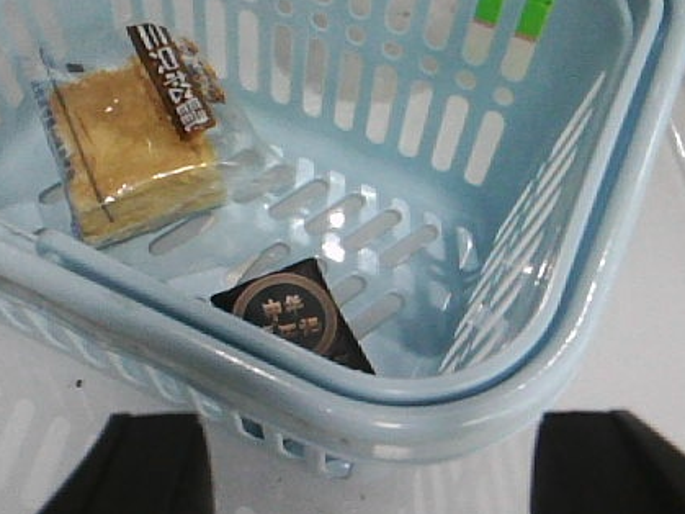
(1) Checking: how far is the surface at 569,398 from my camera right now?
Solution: 15.6 in.
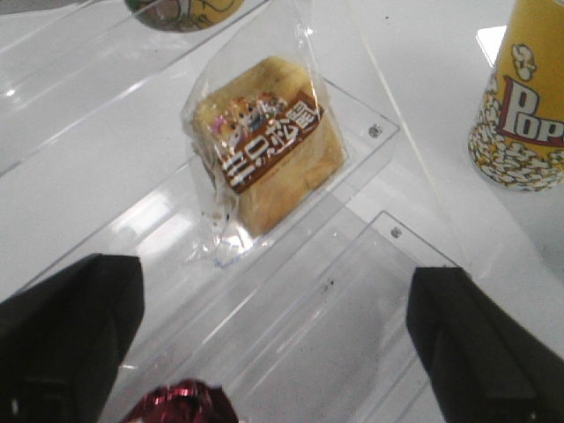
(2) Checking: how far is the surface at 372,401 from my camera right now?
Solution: 11.7 in.
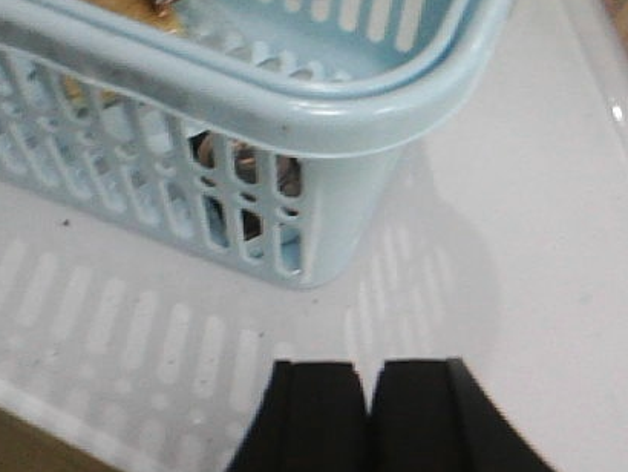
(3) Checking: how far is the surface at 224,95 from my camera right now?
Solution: 9.2 in.
